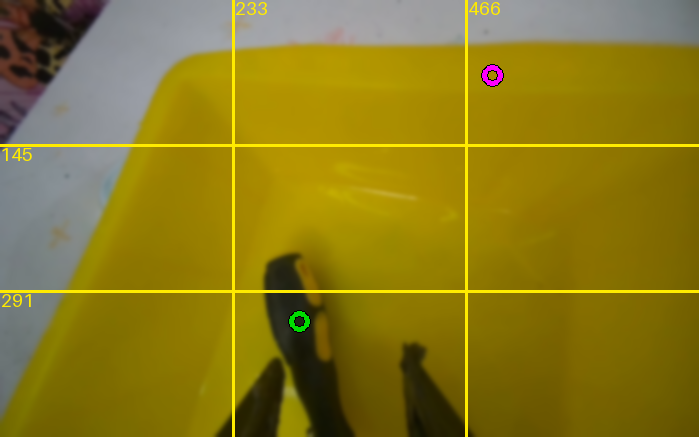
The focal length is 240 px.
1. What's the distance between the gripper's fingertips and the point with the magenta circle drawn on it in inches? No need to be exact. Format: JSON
{"estimate_in": 4}
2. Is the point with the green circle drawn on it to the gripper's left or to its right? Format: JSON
{"estimate": "left"}
